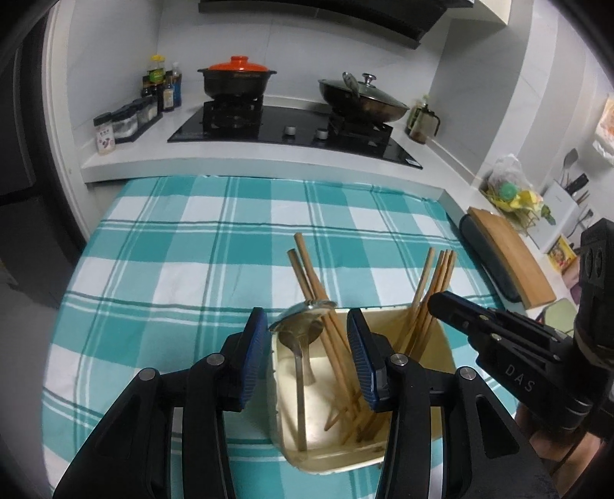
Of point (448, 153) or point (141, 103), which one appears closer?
point (141, 103)

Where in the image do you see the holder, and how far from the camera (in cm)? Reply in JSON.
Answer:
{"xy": [441, 345], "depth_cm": 18.8}

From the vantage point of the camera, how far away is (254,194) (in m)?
0.481

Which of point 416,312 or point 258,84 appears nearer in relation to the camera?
point 416,312

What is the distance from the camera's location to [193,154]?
1.527 feet

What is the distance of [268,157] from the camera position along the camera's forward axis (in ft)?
1.639

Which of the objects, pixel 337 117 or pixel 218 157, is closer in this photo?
pixel 218 157

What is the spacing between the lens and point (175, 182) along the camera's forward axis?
1.513 feet

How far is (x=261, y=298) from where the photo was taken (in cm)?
32.6

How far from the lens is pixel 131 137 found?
0.480m

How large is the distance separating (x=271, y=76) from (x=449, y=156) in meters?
0.814

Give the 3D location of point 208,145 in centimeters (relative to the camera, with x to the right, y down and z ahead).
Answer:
(-23.7, -26.7, 50.3)

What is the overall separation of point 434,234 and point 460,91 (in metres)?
0.731

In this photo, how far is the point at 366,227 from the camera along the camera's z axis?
48.1 centimetres

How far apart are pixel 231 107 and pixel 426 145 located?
856 millimetres

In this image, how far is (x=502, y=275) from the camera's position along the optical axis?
0.393 metres

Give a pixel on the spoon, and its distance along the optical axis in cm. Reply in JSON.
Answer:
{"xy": [300, 334], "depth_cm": 18.2}

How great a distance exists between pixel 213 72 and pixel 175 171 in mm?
334

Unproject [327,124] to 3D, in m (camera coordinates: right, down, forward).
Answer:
(0.081, -0.462, 0.753)
